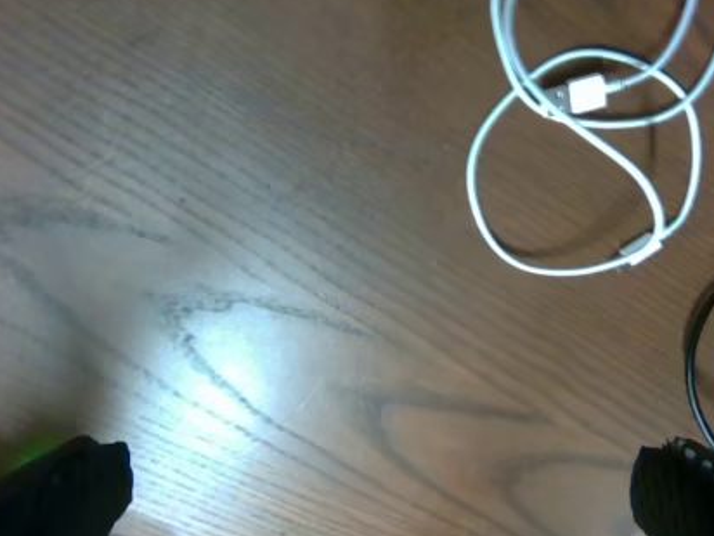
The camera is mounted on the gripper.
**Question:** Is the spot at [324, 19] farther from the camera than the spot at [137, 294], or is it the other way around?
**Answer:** The spot at [137, 294]

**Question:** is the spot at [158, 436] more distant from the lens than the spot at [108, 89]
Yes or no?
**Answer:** Yes

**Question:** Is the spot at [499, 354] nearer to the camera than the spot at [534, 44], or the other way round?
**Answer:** The spot at [534, 44]

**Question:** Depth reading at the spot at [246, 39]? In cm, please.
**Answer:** ~23.0 cm

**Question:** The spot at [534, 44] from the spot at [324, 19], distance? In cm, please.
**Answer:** ~8.8 cm

